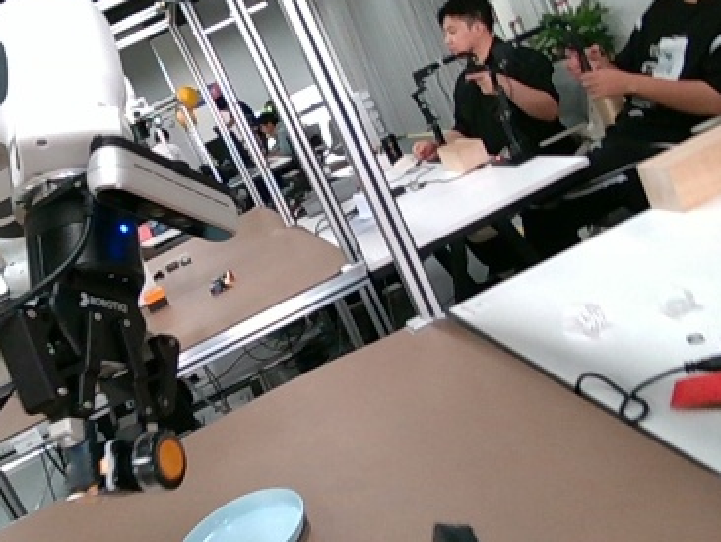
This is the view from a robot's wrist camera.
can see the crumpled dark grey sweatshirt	false
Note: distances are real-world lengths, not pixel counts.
est. distance the point at (x=192, y=200) to the point at (x=450, y=198)	82 in
blue plate in view	true
